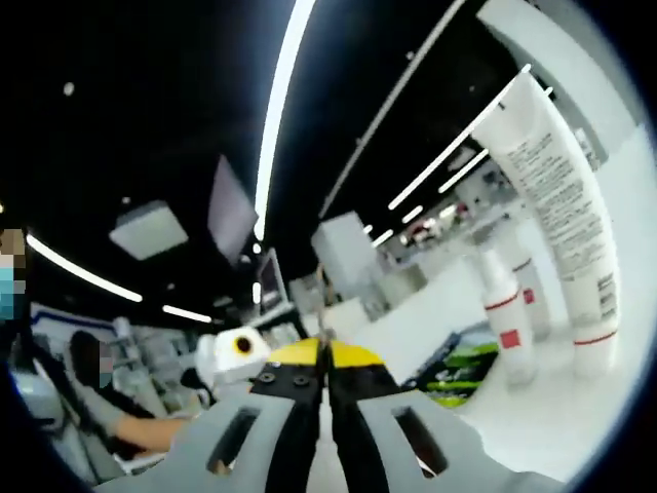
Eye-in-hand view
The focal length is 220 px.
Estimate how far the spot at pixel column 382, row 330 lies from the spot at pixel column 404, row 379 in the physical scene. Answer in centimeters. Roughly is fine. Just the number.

32

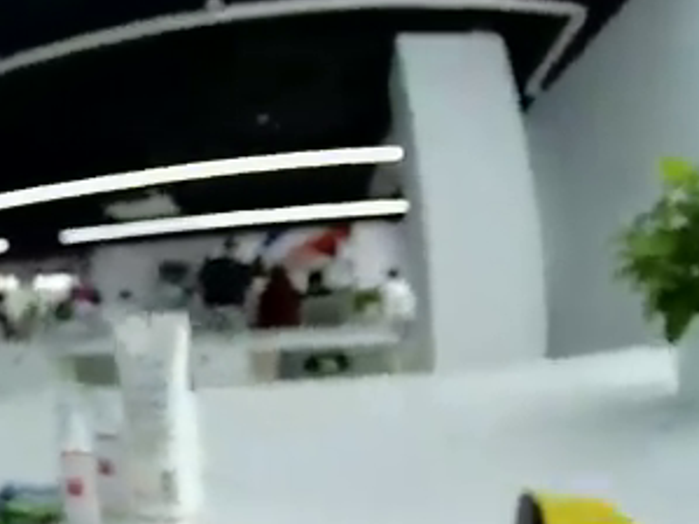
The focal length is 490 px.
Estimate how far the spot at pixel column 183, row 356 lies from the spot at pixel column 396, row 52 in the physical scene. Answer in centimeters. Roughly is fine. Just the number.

302

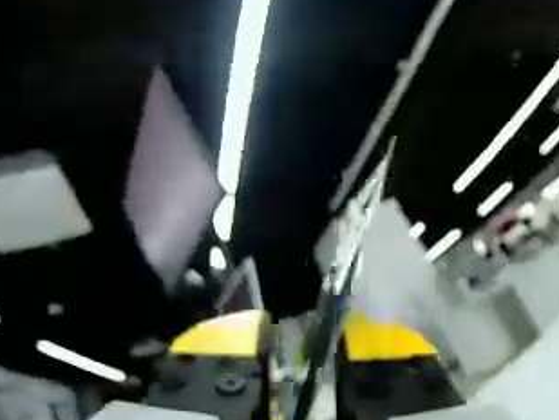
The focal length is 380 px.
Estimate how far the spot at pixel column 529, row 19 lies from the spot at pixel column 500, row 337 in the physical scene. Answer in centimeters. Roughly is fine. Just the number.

280

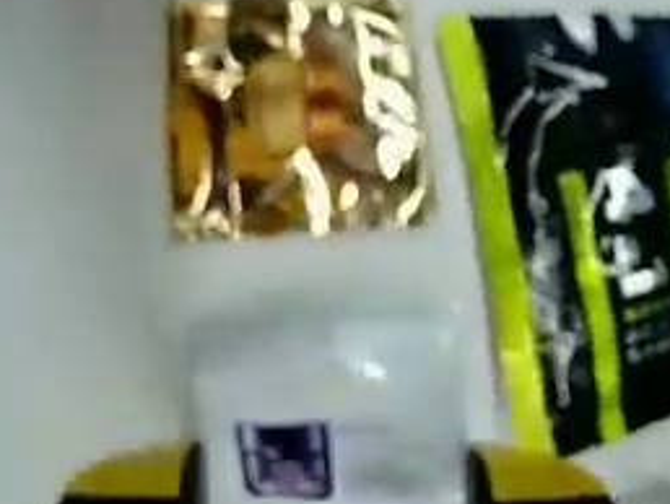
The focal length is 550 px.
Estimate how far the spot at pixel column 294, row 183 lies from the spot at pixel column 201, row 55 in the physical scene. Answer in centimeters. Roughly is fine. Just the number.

4

